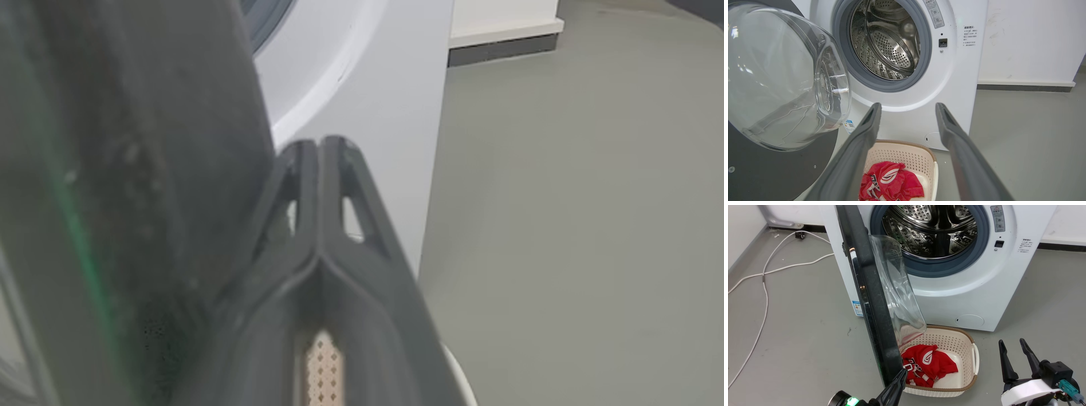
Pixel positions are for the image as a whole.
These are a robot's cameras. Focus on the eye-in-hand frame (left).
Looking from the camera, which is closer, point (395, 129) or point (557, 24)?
point (395, 129)

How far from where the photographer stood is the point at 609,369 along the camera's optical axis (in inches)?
30.31

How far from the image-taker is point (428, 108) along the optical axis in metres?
0.648

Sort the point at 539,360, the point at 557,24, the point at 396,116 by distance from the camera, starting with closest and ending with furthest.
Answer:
the point at 396,116, the point at 539,360, the point at 557,24

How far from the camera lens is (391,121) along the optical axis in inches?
25.15

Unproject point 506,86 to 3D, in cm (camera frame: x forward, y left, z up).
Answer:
(132.4, -28.9, 23.6)

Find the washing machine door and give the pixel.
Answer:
(112,57)

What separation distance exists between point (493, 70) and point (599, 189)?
1.397 feet

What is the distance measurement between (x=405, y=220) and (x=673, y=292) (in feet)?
1.255

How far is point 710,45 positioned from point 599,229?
0.843 m

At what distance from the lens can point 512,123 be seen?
1198mm

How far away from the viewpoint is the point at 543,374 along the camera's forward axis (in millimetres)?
760

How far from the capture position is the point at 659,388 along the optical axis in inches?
29.48

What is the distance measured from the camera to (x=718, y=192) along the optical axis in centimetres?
104.6

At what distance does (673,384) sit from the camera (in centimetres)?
75.2

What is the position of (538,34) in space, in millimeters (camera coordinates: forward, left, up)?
(1429, -386, 372)

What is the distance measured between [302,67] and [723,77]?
3.813ft

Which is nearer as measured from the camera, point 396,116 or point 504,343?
point 396,116
